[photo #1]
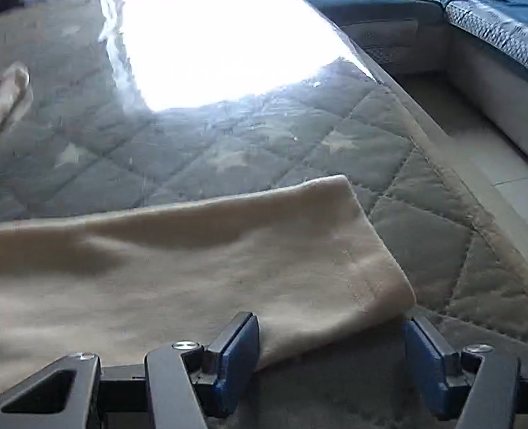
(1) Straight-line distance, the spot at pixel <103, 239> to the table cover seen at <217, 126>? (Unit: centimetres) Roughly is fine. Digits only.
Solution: 12
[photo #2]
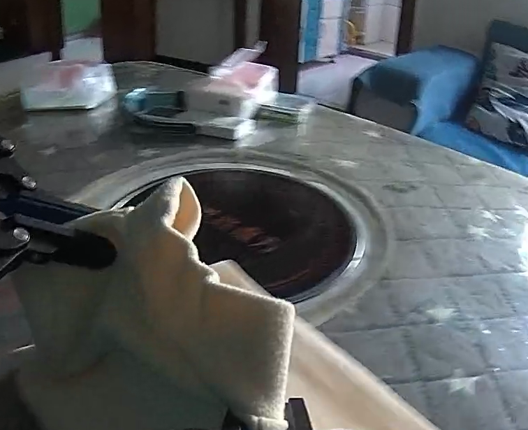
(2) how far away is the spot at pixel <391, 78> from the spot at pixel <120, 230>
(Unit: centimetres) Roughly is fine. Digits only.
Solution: 140
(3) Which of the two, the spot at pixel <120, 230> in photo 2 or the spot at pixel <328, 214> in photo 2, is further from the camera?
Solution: spot at pixel <328, 214> in photo 2
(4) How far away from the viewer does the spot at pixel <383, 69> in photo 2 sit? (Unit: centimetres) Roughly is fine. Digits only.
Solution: 150
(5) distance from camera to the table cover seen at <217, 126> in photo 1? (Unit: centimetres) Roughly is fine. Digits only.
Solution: 27
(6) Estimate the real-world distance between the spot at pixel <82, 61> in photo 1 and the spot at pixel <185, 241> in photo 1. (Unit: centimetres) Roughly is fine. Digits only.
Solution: 26
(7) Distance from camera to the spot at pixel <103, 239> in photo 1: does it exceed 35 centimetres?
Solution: No
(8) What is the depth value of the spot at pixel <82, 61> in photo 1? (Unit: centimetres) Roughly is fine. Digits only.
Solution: 37
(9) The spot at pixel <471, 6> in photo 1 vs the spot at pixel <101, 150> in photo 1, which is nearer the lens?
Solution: spot at pixel <101, 150> in photo 1
